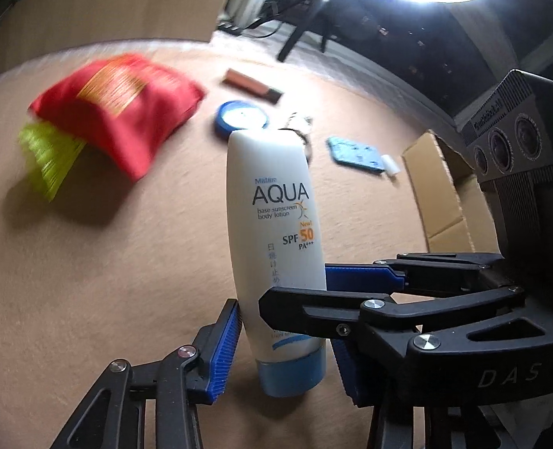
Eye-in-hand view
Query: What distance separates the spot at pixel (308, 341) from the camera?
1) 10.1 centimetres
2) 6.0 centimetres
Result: 1
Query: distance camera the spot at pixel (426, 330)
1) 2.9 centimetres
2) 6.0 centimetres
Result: 2
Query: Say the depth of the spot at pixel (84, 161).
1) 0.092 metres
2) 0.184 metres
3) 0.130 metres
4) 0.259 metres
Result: 3
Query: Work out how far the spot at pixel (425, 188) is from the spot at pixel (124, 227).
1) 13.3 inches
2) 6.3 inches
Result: 1
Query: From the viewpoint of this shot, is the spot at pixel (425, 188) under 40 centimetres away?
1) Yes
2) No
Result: 1
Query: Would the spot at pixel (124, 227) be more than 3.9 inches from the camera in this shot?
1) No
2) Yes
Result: 2
